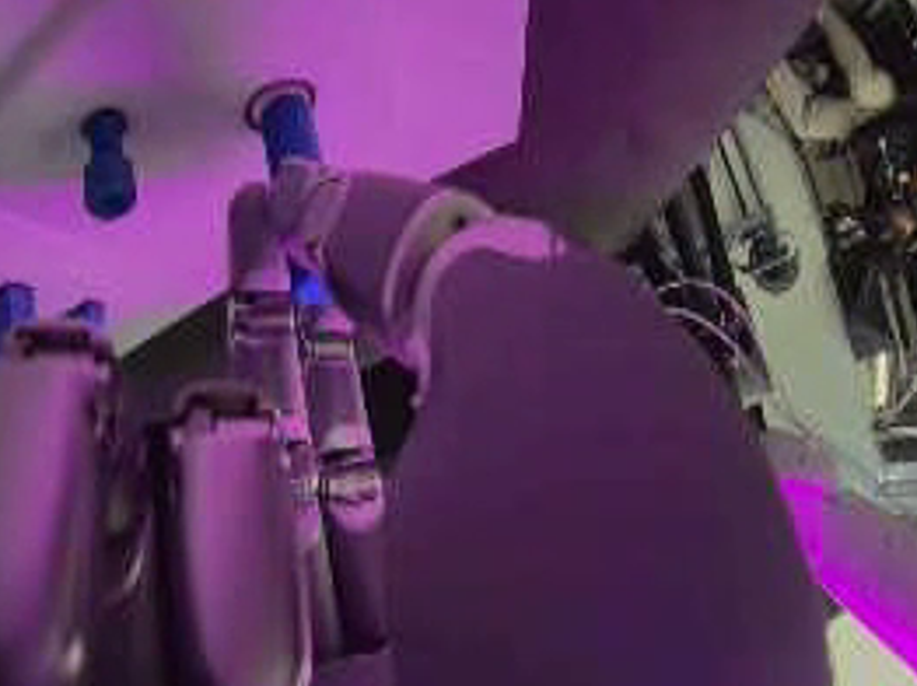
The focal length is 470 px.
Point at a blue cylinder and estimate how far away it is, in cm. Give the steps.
Pixel: (113, 183)
Opposite edges: (106, 109), (111, 218)
Size in pixels = sqrt((111 - 106)^2 + (218 - 109)^2) = 109 px
Actual size: about 2.3 cm
Depth = focal length * actual size / size in pixels = 470 * 2.3 / 109 = 9.9 cm
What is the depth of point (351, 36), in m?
0.12
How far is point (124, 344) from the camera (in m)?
0.23
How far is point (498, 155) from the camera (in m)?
0.23
